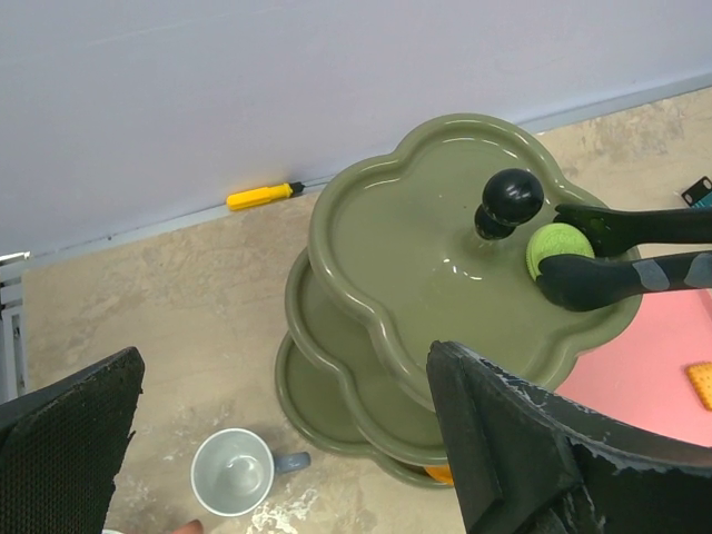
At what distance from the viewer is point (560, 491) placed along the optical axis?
0.253 ft

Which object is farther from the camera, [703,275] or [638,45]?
[638,45]

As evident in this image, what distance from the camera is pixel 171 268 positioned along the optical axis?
21.61 inches

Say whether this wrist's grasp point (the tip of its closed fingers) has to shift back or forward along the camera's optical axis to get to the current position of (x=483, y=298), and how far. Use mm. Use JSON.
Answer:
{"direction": "forward", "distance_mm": 151}

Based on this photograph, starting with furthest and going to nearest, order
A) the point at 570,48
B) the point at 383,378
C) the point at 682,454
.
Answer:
the point at 570,48
the point at 383,378
the point at 682,454

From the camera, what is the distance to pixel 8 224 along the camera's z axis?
1.661 ft

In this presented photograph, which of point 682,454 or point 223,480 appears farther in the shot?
point 223,480

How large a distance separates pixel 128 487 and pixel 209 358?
0.479 ft

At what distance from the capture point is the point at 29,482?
3.16 inches

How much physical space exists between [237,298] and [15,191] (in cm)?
26.0

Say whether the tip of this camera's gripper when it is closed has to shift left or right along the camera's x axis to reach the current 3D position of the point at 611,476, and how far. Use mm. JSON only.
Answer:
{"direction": "right", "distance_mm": 53}

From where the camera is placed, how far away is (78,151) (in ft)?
1.51

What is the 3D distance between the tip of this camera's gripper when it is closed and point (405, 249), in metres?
0.17

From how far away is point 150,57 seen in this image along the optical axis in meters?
0.41

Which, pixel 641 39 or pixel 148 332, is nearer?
pixel 148 332

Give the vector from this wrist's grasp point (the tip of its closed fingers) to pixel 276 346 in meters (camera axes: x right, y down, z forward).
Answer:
(-0.068, 0.061, 0.373)

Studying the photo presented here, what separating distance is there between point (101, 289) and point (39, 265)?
0.293 feet

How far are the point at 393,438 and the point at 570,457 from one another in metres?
0.30

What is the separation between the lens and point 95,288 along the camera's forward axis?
53.0 centimetres

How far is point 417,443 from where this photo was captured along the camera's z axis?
36.3 cm

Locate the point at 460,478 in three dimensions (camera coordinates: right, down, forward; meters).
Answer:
(0.026, 0.054, 0.123)

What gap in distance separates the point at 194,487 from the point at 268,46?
1.301 ft

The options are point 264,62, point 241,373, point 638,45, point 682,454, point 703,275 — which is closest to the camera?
point 682,454

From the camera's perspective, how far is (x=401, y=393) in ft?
1.24

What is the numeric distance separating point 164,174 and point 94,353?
21.4cm

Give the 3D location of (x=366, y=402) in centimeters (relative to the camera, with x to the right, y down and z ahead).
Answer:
(0.7, 10.5, 37.2)

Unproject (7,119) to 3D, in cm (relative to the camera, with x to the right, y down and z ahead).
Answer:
(-31.4, -13.3, 40.3)
